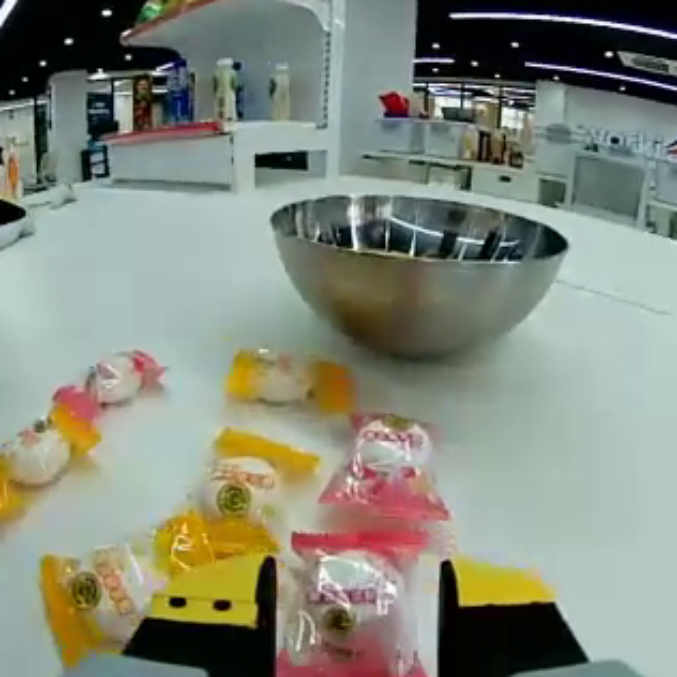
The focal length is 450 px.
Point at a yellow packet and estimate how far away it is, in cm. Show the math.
Location: (273, 378)
Edges: (229, 371), (354, 389)
Apparent size = √((354 - 229)² + (389 - 371)²) = 126 px
Real size ≈ 7.3 cm
Depth = focal length × real size / apparent size = 450 × 7.3 / 126 = 26.1 cm
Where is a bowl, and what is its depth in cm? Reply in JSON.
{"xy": [425, 277], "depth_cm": 21.5}
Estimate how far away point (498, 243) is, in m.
0.326
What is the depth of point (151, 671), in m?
0.051
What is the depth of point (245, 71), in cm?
117.4
